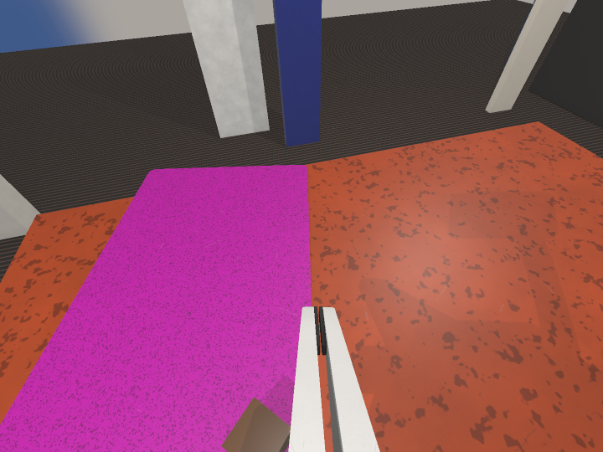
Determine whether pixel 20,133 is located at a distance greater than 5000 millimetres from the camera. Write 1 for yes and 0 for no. 0
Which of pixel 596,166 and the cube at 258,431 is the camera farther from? Pixel 596,166 is the farther one.
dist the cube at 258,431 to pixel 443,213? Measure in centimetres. It's about 27.5 centimetres.
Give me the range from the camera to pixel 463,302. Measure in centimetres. It's roughly 24.4 centimetres from the lens.
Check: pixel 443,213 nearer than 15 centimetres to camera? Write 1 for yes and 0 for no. 0
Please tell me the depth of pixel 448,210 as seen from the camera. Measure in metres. Around 0.319 metres.
